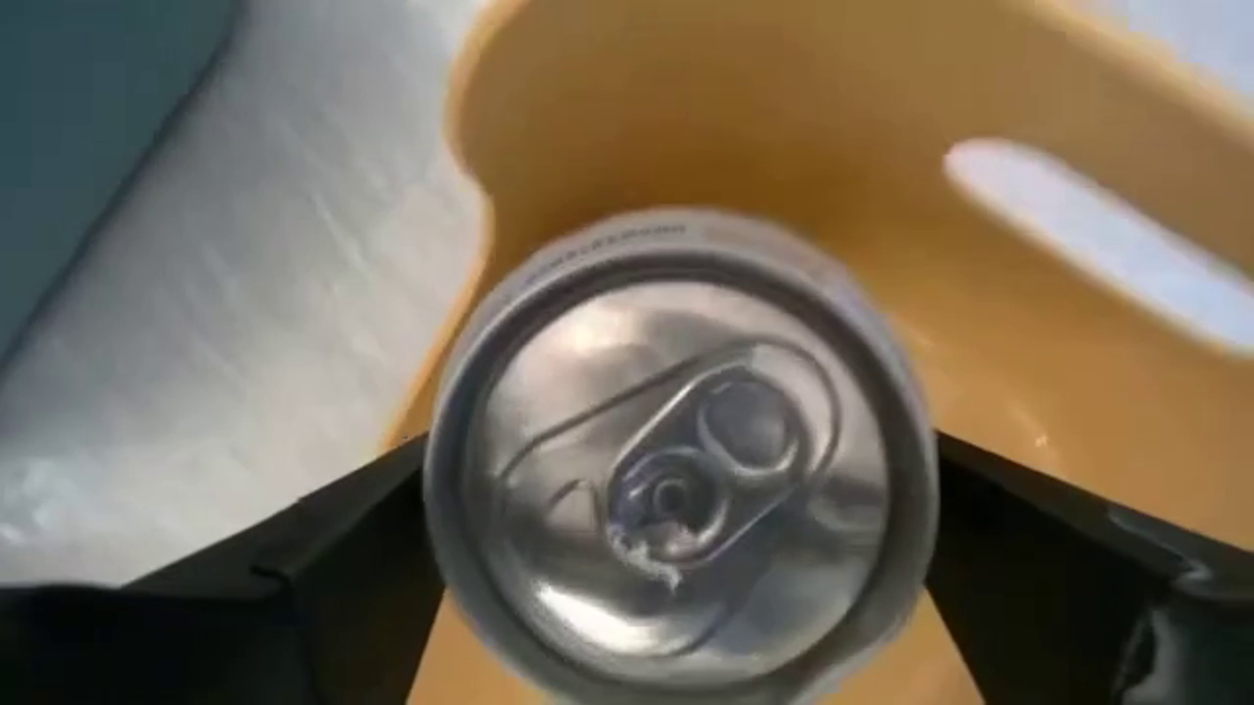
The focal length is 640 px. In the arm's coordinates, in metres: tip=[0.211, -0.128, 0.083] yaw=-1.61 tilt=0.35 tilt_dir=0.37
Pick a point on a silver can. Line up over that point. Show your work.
Silver can: at (676, 461)
Where the gripper would land: (687, 463)
Gap right in the picture ≈ 0.000 m
Gap up in the picture ≈ 0.008 m
Picture right, in the arm's axes = (cos(yaw), sin(yaw)) = (cos(-1.61), sin(-1.61)) = (-0.039, -0.999)
Picture up, in the arm's axes = (-sin(yaw), cos(yaw)) = (0.999, -0.039)
Move = gap right · picture right + gap up · picture up = 0.000 · (-0.039, -0.999) + 0.008 · (0.999, -0.039) = (0.008, 0.000) m
Goal = tip + move = (0.211, -0.128) + (0.008, 0.000) = (0.219, -0.128) m
Length of the move = √(0.008² + 0.000²) = 0.008 m
Lined up already (within 0.02 m)? 0.008 < 0.02, so yes
